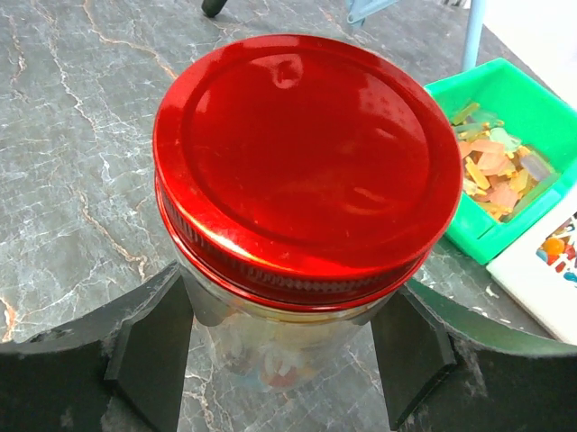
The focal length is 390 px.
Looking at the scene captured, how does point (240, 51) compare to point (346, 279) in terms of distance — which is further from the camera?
point (240, 51)

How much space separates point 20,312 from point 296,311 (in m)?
0.18

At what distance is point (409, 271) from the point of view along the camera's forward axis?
0.249ft

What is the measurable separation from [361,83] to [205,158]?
4.0 centimetres

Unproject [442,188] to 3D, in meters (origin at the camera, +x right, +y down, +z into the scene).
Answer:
(0.029, -0.005, 0.074)

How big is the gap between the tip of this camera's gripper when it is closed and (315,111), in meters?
0.08

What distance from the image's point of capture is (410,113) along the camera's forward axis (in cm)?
8.4

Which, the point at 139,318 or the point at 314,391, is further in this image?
the point at 314,391

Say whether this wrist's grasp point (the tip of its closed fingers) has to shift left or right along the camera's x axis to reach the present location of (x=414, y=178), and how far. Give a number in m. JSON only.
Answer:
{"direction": "right", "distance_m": 0.026}

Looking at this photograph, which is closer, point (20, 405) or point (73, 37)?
point (20, 405)

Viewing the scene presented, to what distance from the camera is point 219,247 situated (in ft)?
0.21

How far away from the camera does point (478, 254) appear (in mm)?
265

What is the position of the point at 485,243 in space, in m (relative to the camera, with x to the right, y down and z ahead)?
(0.134, 0.019, 0.263)

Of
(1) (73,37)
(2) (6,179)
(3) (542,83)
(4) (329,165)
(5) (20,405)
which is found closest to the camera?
(5) (20,405)

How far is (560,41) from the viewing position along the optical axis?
584 mm

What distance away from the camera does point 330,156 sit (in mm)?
76

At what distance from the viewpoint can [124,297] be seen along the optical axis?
0.10 m

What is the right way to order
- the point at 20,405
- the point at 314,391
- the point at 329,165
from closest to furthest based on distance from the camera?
the point at 20,405
the point at 329,165
the point at 314,391

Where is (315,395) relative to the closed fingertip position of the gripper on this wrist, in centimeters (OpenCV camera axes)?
(1.6, 7.9, 5.7)

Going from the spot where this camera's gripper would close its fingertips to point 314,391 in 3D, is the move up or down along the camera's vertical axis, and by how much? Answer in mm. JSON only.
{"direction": "down", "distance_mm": 77}

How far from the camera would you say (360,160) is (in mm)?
76

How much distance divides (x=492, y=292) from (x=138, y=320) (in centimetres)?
27.7

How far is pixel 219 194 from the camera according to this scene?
69mm

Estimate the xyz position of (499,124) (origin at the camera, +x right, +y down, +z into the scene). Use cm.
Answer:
(20.6, -8.9, 37.8)

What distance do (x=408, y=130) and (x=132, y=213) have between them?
0.20 m

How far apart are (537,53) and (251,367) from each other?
707 millimetres

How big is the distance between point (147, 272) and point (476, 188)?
10.88 inches
